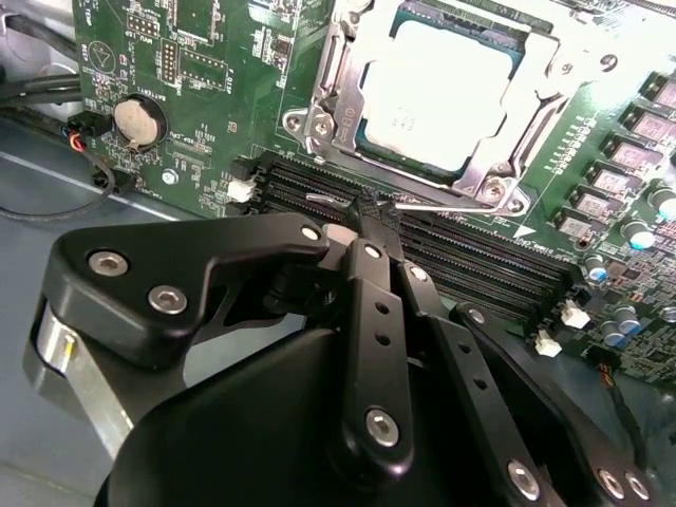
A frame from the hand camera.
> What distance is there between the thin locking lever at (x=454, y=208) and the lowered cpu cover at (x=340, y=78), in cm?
Roughly 6.8 cm.
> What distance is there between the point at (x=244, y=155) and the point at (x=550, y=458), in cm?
Roughly 15.3 cm.
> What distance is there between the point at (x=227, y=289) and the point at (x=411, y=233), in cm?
Roughly 10.5 cm.
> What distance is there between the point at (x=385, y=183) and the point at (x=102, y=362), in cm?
Roughly 12.8 cm.
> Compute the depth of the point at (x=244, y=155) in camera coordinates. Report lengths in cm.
Roughly 18.1 cm.
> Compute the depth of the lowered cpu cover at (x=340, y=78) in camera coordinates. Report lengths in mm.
Roughly 148 mm.
